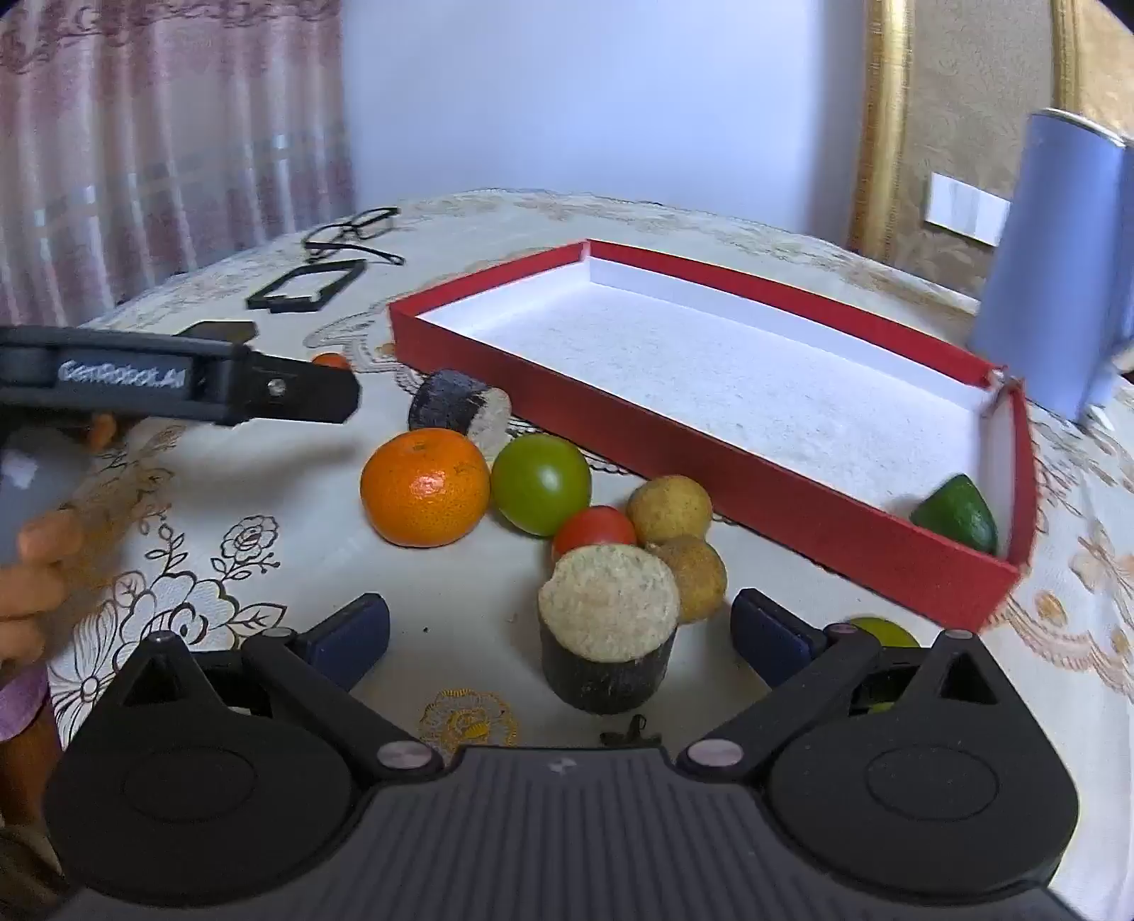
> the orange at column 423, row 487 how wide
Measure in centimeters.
Roughly 4 centimeters.
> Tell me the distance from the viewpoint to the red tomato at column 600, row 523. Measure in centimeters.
Looks like 16 centimeters.
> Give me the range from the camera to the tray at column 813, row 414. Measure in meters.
Looks like 0.25 meters.
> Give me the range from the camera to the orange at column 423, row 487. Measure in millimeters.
That's 164 millimeters.
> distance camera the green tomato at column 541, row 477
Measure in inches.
7 inches or so.
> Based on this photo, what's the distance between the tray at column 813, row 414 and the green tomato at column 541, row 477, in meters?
Best guess: 0.16 meters.
